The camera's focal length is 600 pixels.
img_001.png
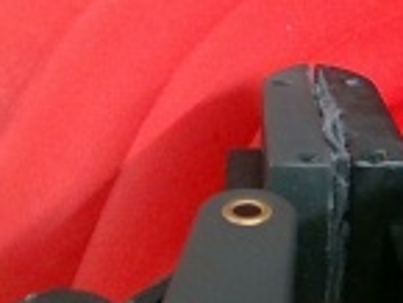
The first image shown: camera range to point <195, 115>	114 mm
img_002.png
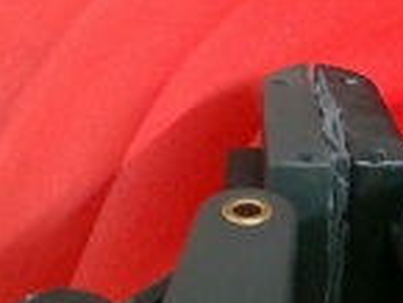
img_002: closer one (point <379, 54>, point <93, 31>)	point <93, 31>
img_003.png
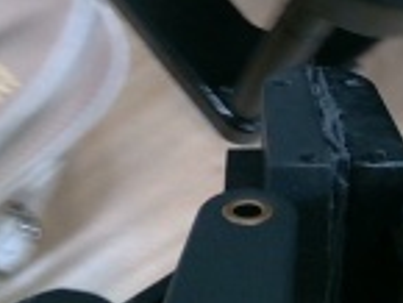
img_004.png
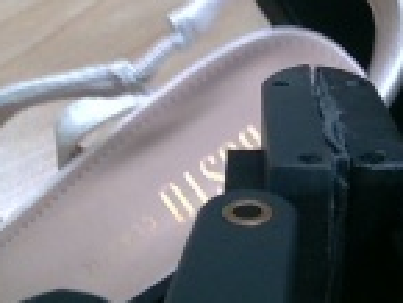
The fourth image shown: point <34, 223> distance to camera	148 mm
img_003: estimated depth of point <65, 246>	215 mm
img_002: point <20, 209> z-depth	96 mm
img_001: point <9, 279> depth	100 mm
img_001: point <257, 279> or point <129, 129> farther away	point <129, 129>
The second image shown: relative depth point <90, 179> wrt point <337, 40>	-24 mm
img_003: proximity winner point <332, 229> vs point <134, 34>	point <332, 229>
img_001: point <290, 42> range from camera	124 mm
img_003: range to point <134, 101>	238 mm
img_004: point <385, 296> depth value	85 mm
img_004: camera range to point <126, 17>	218 mm
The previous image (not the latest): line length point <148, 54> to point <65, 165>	57 mm
